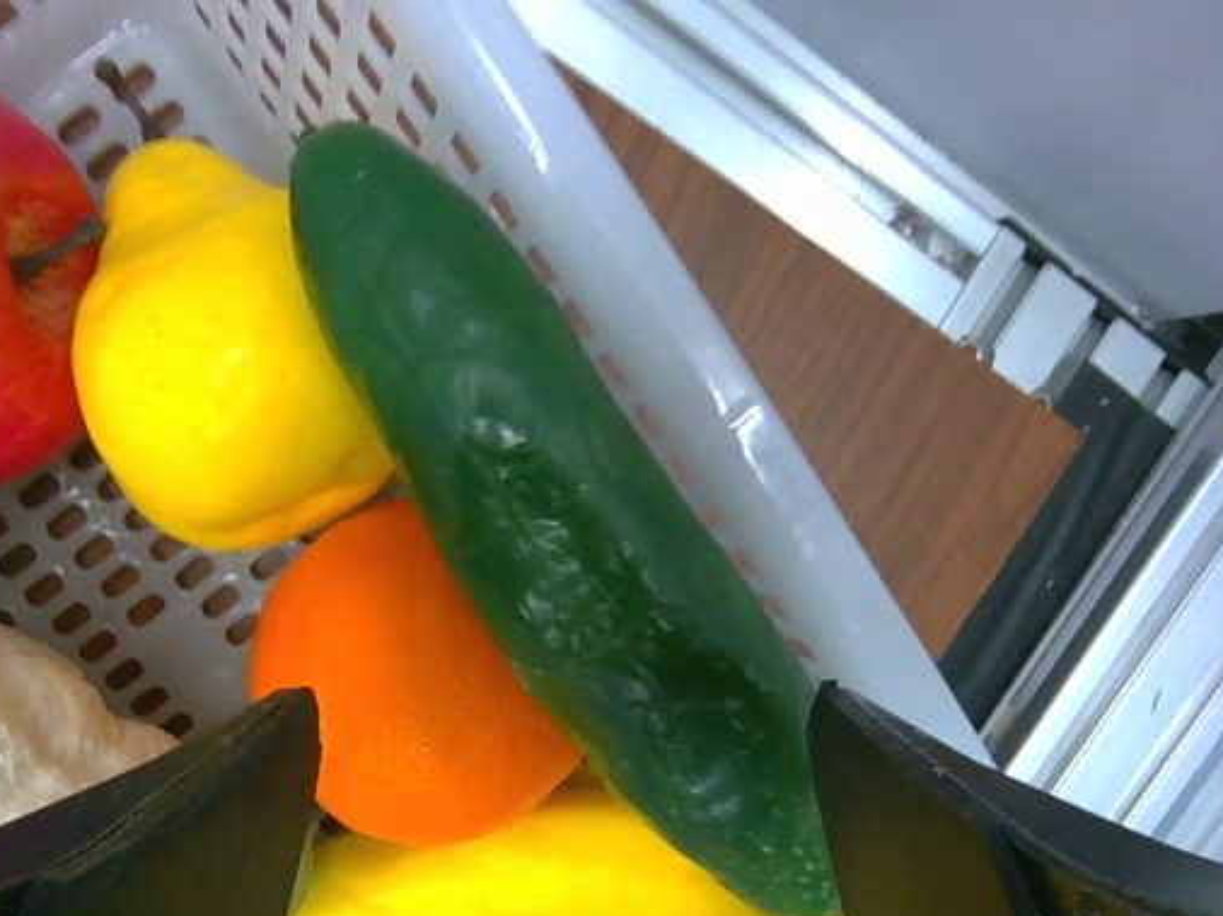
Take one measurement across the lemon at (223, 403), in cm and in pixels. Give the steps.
Real size ≈ 8.1 cm
Endpoints: (128, 157), (277, 542)
Apparent size = sqrt((277 - 128)^2 + (542 - 157)^2) = 413 px
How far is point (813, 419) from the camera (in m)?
0.259
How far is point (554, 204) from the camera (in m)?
0.142
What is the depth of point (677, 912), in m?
0.207
